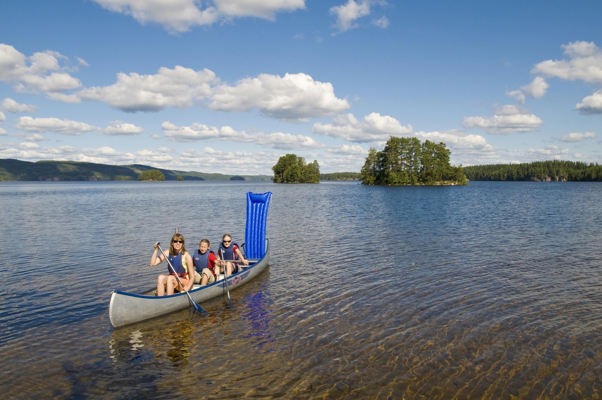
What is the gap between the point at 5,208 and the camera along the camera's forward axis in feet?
134

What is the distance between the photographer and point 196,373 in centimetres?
692

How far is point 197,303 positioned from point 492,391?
7689 millimetres

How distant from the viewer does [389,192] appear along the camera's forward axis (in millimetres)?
78562

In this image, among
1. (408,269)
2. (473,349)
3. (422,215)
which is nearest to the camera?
(473,349)

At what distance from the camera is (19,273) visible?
13.9 meters

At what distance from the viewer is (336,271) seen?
14102mm

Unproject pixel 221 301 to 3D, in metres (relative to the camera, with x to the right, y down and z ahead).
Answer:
(-2.42, 3.07, 11.25)

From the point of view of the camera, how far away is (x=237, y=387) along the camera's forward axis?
6.43 meters

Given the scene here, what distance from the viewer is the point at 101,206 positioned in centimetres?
4484

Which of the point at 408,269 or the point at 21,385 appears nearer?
the point at 21,385

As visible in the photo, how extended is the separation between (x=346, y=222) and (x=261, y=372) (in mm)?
21852

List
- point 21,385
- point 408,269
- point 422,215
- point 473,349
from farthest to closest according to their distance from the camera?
point 422,215
point 408,269
point 473,349
point 21,385

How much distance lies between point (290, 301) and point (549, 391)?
6443 millimetres

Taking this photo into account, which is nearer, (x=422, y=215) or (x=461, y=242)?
(x=461, y=242)

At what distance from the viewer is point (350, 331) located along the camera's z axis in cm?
868

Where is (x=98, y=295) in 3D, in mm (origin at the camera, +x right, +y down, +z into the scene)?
(-6230, 2939, 11398)

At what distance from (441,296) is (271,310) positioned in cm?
501

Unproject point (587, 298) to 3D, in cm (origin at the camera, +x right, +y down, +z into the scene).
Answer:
(817, 281, 1056)

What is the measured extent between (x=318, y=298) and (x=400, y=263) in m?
5.53

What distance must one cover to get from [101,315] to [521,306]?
11303 millimetres

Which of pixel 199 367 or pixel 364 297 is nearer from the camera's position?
pixel 199 367

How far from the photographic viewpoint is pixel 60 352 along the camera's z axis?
771cm
